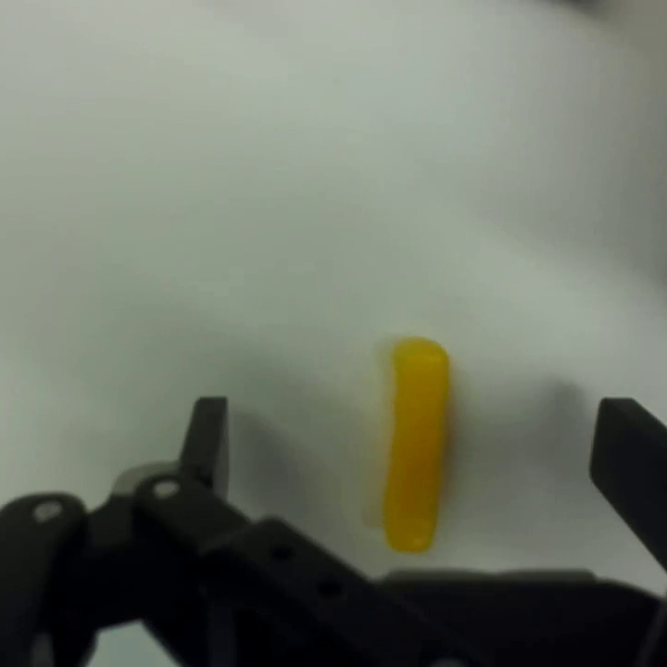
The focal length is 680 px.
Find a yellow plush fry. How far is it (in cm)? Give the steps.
Position in the image: (419, 355)
Opposite edges: (409, 551), (423, 338)
Apparent span = sqrt((423 - 409)**2 + (551 - 338)**2) = 213 px
Physical span ~ 5.3 cm
Distance from the camera = focal length * physical span / apparent span = 680 * 5.3 / 213 = 16.9 cm
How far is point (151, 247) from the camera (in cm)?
16.4
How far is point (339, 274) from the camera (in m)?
0.17
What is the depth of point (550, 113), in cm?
15.6
